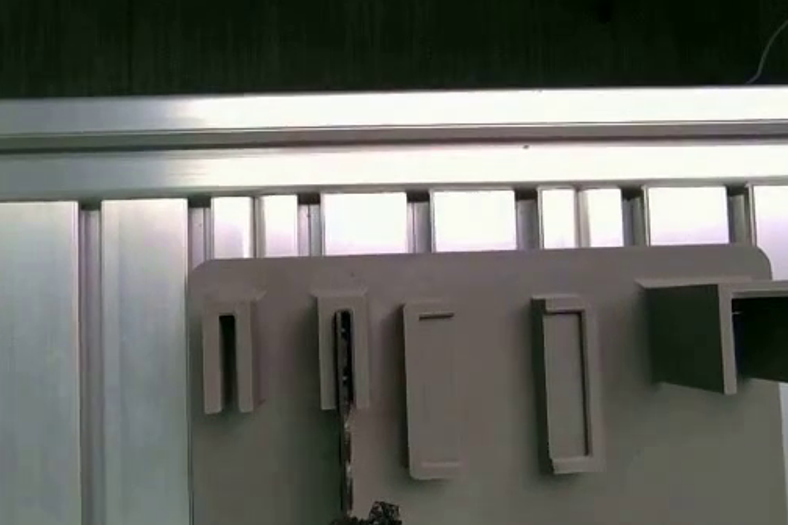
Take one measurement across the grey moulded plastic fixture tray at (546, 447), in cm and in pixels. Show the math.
Actual span ≈ 20.7 cm
Opposite edges: (193, 446), (782, 446)
Span in pixels = 782 − 193 = 589 px
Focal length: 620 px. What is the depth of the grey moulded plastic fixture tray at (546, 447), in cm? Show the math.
Distance = focal length × actual span ÷ span in pixels = 620 × 20.7 ÷ 589 = 21.8 cm
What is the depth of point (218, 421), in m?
0.214
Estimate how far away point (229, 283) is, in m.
0.216
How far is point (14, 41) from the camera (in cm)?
104.1
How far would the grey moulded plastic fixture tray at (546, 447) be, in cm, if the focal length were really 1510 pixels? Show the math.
Distance = focal length × actual span ÷ span in pixels = 1510 × 20.7 ÷ 589 = 53.1 cm
